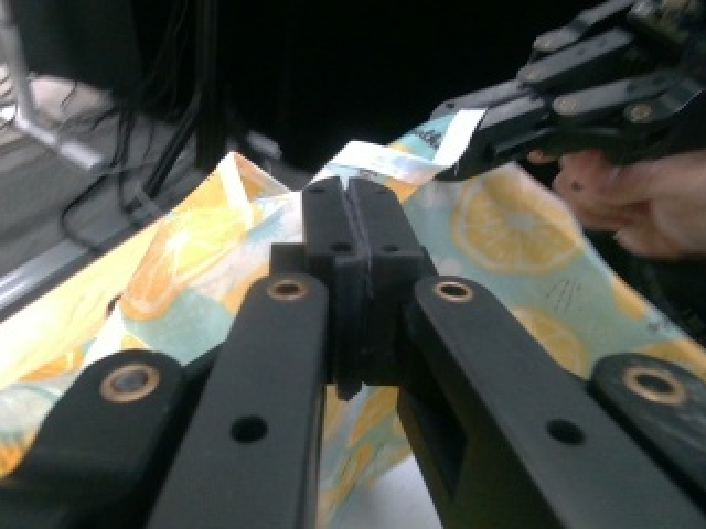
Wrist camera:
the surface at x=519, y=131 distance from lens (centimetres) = 18.4
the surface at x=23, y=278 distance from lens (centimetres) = 118.5
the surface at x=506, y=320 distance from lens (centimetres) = 7.7
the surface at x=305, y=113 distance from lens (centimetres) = 170.0
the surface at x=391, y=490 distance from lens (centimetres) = 43.4
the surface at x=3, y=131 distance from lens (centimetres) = 158.7
